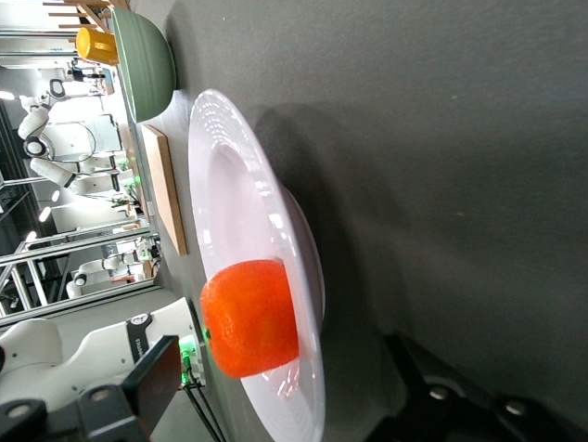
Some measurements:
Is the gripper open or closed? The gripper is open, with its jaws spread wide apart.
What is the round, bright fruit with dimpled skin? An orange or mandarin
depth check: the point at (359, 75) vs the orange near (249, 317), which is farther The orange near (249, 317).
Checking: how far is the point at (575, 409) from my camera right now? 8.8 centimetres.
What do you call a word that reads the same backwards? A palindrome
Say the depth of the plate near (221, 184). 26.3 centimetres.
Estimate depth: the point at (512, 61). 8.5 centimetres.
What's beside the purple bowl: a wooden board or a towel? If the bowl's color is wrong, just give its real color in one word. Green
